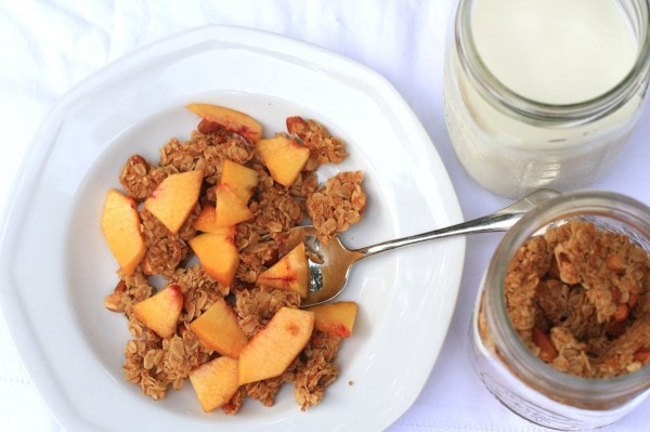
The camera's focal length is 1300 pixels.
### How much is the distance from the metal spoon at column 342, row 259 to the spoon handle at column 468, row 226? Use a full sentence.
The direct distance between the metal spoon at column 342, row 259 and the spoon handle at column 468, row 226 works out to 7.1 centimetres.

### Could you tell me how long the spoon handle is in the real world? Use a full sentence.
The estimated length of the spoon handle is 10.4 centimetres.

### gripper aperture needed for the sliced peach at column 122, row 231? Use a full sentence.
The true width of the sliced peach at column 122, row 231 is 1.9 centimetres.

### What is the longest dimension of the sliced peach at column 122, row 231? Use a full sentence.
End to end, the sliced peach at column 122, row 231 spans about 4.4 centimetres.

